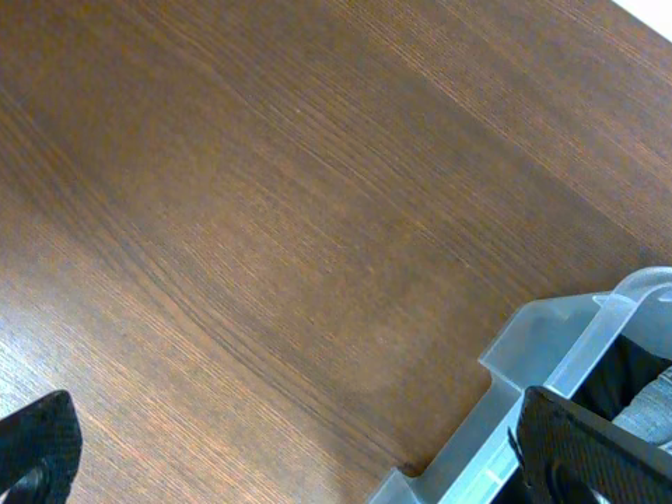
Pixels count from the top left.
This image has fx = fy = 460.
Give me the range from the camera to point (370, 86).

37.1 centimetres

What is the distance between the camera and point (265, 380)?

34.8 centimetres

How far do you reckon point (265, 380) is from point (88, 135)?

24.2 centimetres

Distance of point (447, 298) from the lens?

36.2 centimetres

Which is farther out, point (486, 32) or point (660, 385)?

Point (486, 32)

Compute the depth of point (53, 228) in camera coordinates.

34.6 centimetres

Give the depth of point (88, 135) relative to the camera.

35.3 centimetres

